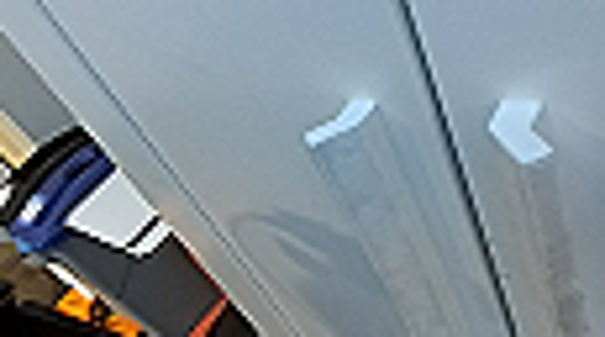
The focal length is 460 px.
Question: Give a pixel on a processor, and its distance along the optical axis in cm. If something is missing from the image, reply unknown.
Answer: unknown

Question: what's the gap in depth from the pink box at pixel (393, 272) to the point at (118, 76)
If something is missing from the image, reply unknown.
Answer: unknown

Question: Work out how far the handles at pixel (381, 218) is from the camera's viewpoint. If something is missing from the image, reply unknown.
Answer: 20.8cm

Question: Say which is more distant from the camera: the point at (328, 250) or the point at (118, 123).
Answer: The point at (118, 123)

